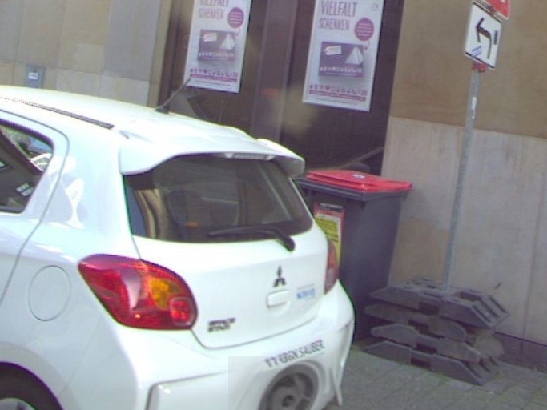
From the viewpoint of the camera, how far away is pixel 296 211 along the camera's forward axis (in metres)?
3.62

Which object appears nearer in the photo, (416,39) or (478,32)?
(478,32)

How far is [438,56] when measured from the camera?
5397mm

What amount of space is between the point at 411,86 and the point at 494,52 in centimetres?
81

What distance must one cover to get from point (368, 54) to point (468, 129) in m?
1.07

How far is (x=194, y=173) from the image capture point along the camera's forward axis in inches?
122

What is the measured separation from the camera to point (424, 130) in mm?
5550

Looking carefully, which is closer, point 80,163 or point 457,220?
point 80,163

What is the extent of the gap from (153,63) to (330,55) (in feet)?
5.82

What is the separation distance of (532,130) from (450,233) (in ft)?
2.91

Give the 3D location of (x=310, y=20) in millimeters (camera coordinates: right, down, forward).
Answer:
(290, -1397, 6158)

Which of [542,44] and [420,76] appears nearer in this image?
[542,44]

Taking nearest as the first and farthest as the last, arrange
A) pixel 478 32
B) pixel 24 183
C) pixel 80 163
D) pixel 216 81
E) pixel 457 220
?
pixel 80 163, pixel 24 183, pixel 478 32, pixel 457 220, pixel 216 81

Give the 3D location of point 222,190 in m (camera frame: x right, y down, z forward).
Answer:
(-0.20, -0.06, 3.28)

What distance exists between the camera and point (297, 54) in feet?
20.6

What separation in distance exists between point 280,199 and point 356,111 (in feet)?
8.54

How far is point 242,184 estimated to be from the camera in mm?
3499

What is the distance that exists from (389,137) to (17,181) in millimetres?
2867

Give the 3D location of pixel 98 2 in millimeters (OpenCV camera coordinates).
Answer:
(-1603, -1819, 7481)

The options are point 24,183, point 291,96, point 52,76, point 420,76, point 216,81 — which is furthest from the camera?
point 52,76

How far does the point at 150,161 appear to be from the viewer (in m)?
2.92

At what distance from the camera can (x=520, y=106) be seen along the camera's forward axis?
507cm

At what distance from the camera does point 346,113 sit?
6069 mm
